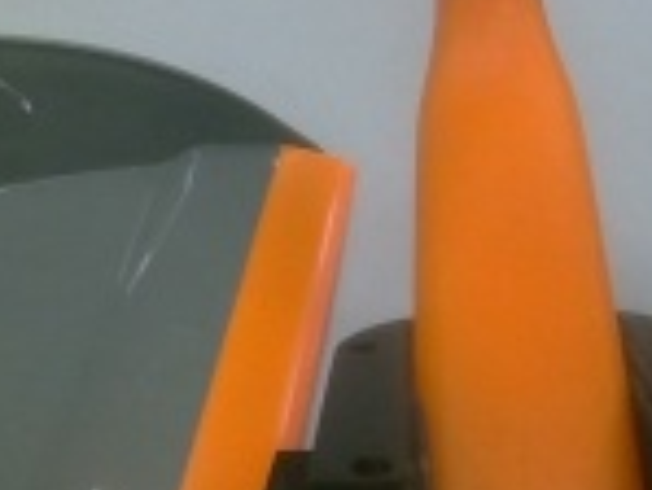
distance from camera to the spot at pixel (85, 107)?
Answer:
The depth is 0.219 m.
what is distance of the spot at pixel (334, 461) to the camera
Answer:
Looks like 0.079 m.
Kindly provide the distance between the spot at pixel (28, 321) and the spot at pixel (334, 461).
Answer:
That's roughly 0.128 m.
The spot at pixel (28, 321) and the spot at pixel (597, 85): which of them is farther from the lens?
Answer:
That's the spot at pixel (597, 85).
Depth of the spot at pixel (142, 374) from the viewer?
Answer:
0.181 m from the camera.
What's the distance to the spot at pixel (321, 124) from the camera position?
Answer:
It's roughly 0.229 m from the lens.
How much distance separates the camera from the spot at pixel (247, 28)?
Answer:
About 0.258 m.
